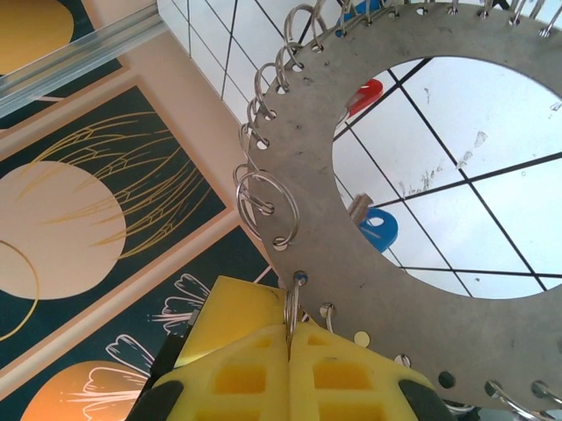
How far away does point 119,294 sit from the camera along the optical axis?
0.65 metres

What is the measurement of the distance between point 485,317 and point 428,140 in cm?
22.8

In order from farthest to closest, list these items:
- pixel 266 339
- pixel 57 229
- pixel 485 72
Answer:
pixel 57 229
pixel 485 72
pixel 266 339

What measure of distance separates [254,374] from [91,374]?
2.288 feet

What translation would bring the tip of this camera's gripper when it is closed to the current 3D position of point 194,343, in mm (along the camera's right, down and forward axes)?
(-28, 5, 11)

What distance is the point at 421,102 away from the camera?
0.911ft

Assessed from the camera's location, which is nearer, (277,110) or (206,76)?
(277,110)

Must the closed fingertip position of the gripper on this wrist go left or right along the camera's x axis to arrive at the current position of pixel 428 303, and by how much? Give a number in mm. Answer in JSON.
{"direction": "right", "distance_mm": 42}

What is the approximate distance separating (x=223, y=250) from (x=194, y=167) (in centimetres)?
17.8

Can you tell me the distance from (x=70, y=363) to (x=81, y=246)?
210 mm

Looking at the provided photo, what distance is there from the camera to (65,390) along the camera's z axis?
2.013 feet

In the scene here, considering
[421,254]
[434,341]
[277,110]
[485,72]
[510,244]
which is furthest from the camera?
[421,254]

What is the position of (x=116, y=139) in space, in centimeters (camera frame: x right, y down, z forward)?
(-32.3, -14.6, 67.7)

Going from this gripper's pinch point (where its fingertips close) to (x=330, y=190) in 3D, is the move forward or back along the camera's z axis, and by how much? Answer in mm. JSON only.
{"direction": "forward", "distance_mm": 24}

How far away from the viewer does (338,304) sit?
0.10 m

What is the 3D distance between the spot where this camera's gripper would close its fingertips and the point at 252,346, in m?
0.02

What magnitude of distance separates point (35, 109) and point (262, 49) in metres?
0.49

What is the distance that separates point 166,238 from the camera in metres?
0.68

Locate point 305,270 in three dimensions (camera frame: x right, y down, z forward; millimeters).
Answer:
(8, 18, 110)

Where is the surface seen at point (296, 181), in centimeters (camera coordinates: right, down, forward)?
(0.5, -1.1, 11.8)

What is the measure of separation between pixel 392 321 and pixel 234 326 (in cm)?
4.7

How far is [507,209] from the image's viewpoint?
0.27m

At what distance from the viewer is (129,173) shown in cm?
67.6

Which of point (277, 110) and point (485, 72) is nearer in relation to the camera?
point (277, 110)

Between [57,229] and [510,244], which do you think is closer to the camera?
[510,244]

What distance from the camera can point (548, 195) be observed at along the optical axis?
23.9 cm

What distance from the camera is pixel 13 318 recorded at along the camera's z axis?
0.61 metres
